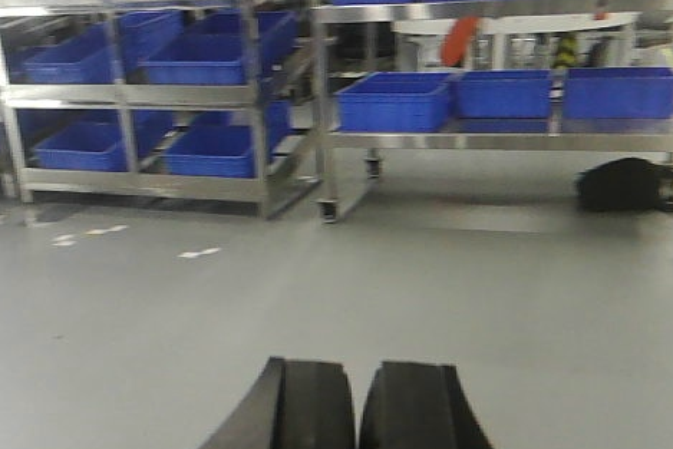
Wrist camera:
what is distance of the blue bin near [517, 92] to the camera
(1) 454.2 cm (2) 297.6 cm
2
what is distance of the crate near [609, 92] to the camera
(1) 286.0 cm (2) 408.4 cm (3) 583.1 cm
1
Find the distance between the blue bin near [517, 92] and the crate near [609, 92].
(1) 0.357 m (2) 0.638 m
1
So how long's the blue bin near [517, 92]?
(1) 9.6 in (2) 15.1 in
2
